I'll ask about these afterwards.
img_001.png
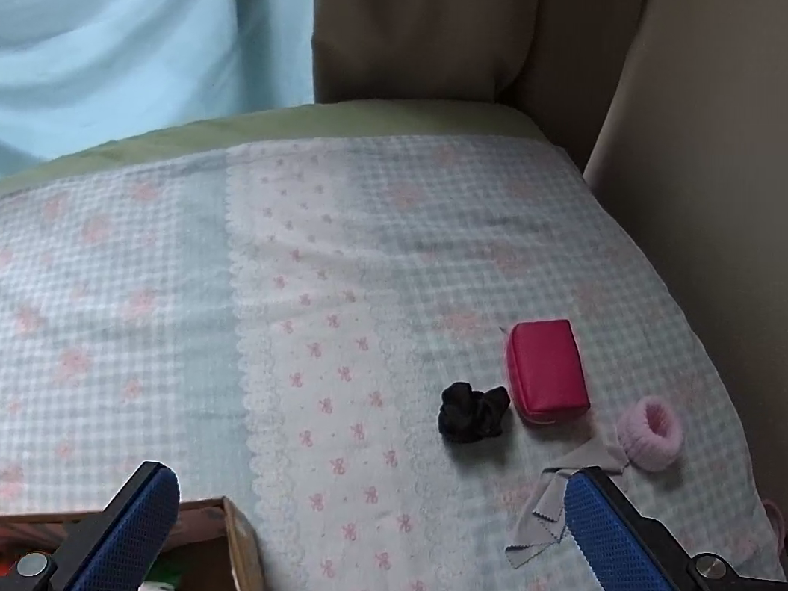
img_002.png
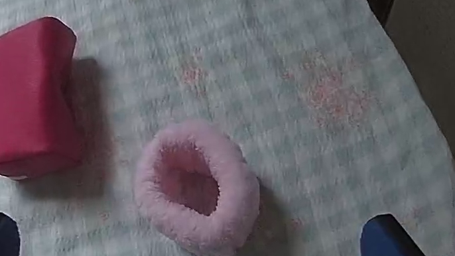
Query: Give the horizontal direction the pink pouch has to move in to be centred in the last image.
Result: right
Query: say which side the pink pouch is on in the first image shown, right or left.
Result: right
